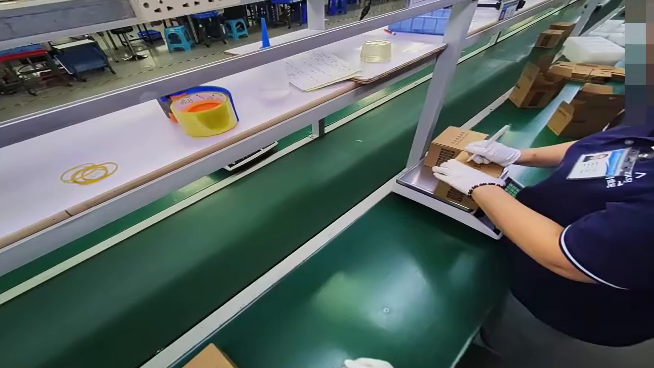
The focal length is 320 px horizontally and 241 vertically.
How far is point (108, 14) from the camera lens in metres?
0.352

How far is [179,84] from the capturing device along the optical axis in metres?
0.278

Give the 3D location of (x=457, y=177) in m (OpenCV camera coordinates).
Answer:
(0.311, -0.030, 0.834)

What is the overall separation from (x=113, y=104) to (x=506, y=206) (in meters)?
0.711

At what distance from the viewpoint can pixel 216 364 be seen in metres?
0.600

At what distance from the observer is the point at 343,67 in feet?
2.084

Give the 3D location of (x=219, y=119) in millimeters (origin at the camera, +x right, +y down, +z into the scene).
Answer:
(-166, -133, 455)

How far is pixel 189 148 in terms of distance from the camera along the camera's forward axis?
486mm

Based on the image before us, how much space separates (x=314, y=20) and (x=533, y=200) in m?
0.865

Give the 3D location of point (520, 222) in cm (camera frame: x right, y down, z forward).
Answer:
(34.9, 8.7, 66.3)

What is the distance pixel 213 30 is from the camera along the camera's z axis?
4.834 metres

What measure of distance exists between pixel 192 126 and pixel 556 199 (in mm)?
673

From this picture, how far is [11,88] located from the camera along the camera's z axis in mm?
3608

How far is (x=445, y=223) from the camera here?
1.011m

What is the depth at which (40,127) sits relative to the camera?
21.5cm
